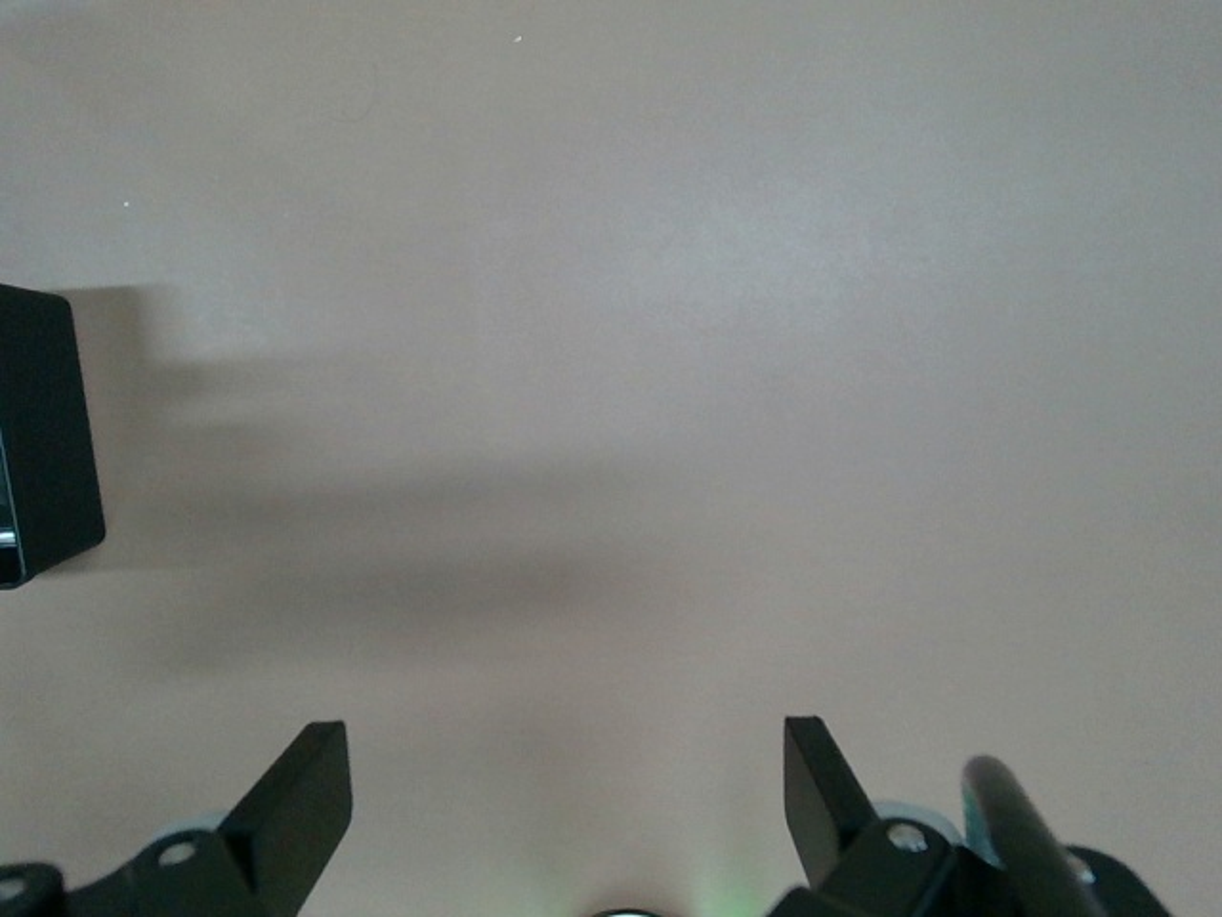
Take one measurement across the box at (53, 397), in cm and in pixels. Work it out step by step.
Real span ≈ 22.9 cm
Opposite edges: (53, 293), (53, 566)
Span in the image = 566 - 293 = 273 px
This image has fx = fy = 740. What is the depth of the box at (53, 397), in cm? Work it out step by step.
Distance = focal length × real span / span in the image = 740 × 22.9 / 273 = 62.1 cm
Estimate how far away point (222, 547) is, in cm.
67.5
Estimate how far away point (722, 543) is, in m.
0.652
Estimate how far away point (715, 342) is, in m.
0.626
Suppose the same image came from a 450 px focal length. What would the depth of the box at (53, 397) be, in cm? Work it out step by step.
Distance = focal length × real span / span in the image = 450 × 22.9 / 273 = 37.7 cm
